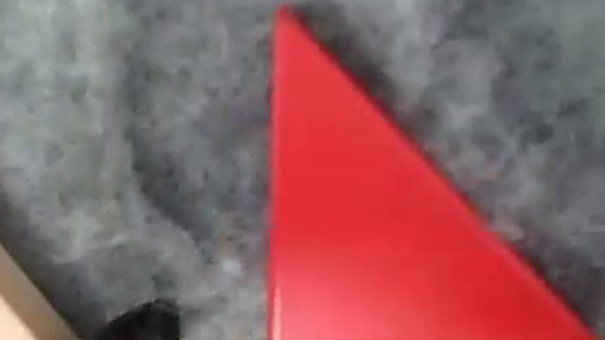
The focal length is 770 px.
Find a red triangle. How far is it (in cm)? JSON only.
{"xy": [387, 323], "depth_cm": 11.1}
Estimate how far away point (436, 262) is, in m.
0.11
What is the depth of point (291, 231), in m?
0.11
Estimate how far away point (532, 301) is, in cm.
10.9
